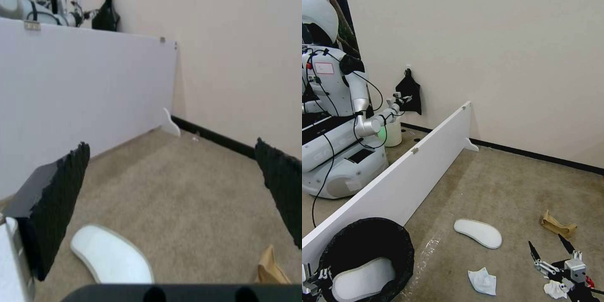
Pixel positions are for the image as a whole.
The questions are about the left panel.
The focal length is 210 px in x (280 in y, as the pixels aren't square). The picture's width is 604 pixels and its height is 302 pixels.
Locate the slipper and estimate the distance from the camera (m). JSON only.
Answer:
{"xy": [111, 256], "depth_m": 0.527}

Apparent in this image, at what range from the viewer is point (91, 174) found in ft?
2.834

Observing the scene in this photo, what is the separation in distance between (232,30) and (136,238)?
3.101 ft

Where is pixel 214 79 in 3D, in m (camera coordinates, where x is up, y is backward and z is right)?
(0.317, -1.199, 0.375)

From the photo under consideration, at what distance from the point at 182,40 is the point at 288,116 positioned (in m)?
0.681

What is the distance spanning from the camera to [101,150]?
3.172ft

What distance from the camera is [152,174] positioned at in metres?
0.916

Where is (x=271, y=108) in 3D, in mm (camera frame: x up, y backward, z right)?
(168, -1041, 626)

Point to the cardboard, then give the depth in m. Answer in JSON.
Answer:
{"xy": [271, 268], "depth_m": 0.486}

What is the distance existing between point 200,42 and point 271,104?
48.0 cm

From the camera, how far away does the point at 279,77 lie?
986 mm

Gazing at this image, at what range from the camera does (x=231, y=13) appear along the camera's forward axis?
1.055m

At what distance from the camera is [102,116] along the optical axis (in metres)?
0.922

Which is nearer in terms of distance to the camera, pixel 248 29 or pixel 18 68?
pixel 18 68

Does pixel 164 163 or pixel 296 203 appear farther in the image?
pixel 164 163

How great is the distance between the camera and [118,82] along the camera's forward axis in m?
0.950

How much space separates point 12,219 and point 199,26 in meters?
1.287

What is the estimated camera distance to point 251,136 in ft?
3.734

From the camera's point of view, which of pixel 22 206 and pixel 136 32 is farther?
pixel 136 32
